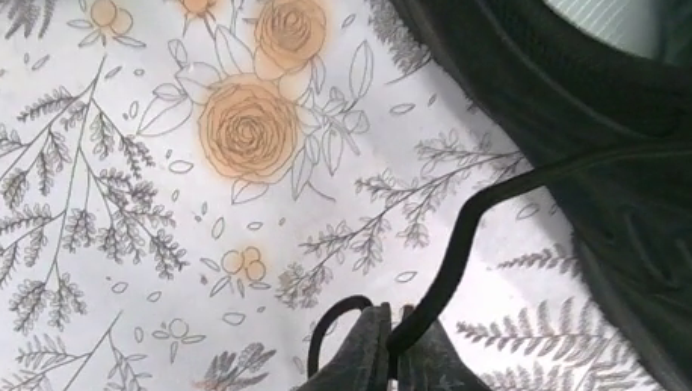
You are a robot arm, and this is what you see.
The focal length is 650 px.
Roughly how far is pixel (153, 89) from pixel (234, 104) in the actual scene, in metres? It's about 0.033m.
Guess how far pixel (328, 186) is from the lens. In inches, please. Depth: 9.8in.
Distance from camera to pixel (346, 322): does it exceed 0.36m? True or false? False
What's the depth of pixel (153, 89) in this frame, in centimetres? Roughly 26.2cm.
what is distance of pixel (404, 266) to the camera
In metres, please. Pixel (404, 266) sits about 0.245m away.
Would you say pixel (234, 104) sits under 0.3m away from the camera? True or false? True
